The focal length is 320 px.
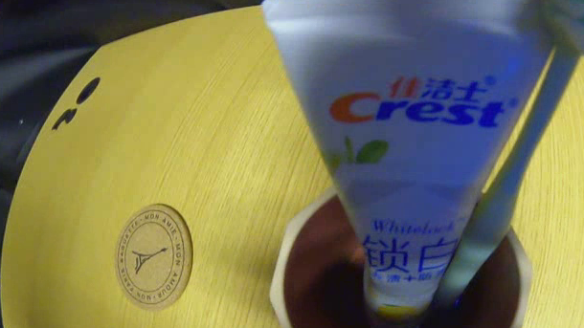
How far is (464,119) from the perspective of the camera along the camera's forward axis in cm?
5.1

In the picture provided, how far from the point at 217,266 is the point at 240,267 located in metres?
0.019

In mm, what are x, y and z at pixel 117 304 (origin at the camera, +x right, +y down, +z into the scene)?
(-170, 128, 221)

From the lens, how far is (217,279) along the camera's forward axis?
0.649ft

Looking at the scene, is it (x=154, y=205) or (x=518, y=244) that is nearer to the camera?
(x=518, y=244)

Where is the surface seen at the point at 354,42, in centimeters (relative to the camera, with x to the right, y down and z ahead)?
(0.9, -2.4, 5.0)

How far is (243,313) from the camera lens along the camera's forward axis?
0.594 ft

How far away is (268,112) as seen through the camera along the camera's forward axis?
0.817 feet

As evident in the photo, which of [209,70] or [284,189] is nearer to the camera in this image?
[284,189]

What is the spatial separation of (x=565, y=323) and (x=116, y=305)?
355 millimetres

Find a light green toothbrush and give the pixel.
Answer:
[524, 153]

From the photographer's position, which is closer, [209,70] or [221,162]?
[221,162]

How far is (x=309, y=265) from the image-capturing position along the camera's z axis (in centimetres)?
10.4

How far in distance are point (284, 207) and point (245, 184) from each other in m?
0.039

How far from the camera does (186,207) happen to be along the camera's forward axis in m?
0.234

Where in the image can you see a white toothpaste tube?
(418, 114)

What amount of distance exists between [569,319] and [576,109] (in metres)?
0.190

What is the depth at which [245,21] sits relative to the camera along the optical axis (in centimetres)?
33.2

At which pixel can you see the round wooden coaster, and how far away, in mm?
(153, 256), 225 mm

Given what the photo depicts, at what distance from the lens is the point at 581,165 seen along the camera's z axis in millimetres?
148
